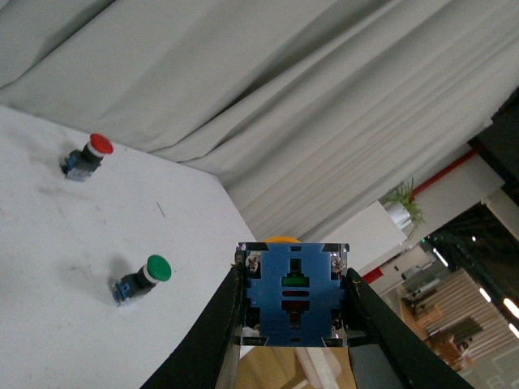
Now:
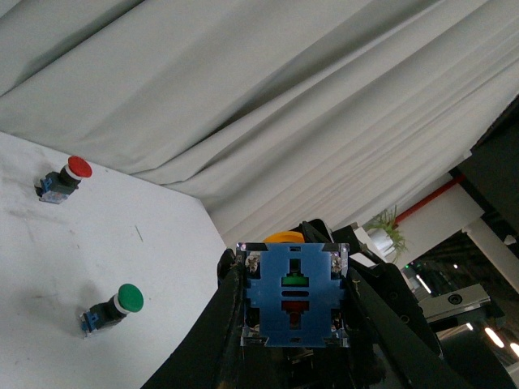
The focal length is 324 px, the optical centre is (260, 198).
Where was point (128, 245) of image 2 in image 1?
[151, 220]
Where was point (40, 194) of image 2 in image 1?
[66, 172]
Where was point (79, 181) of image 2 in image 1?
[101, 158]
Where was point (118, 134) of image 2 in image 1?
[135, 112]
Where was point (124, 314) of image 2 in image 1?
[154, 284]
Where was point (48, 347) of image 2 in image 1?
[85, 314]
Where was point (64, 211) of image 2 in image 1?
[89, 189]
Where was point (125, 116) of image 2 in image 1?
[141, 92]
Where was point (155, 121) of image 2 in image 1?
[170, 96]
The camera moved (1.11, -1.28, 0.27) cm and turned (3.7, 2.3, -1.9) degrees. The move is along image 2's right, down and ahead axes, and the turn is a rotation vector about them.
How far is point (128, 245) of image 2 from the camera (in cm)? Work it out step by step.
Same point in image 1: (151, 220)
Lens distortion: small
With the camera's turn undone = (151, 220) rotated by (-3.7, -2.3, 1.9) degrees = (135, 238)
Disparity in x = 135 - 128 = 7 px, too small to triangulate
Estimated depth ≈ 57.2 cm
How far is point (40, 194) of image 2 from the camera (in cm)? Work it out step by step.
Same point in image 1: (66, 172)
Lens distortion: small
With the camera's turn undone = (66, 172) rotated by (-3.7, -2.3, 1.9) degrees = (49, 186)
Disparity in x = 49 - 40 = 9 px, too small to triangulate
Estimated depth ≈ 46.6 cm
